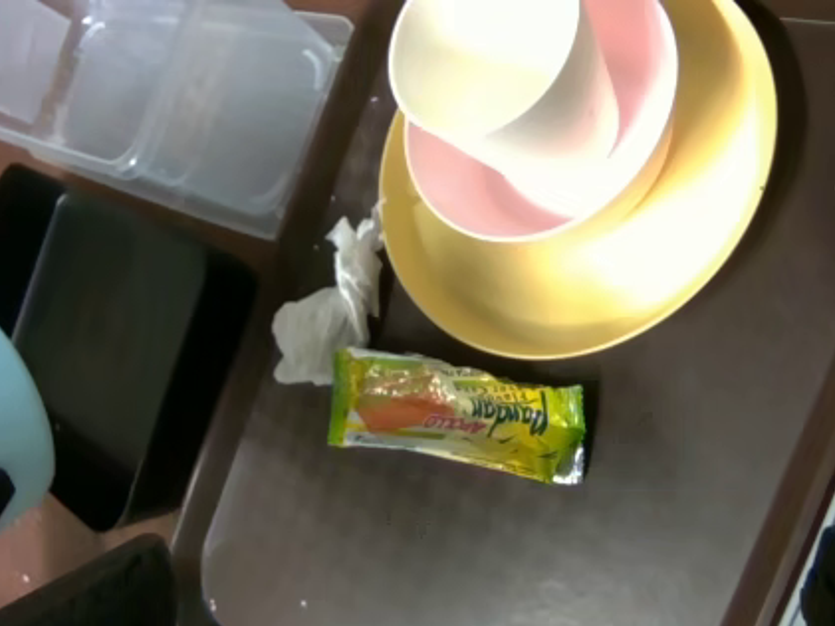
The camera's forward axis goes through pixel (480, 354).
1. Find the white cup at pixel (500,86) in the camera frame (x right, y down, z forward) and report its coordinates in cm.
(0.7, -9.5, 22.7)
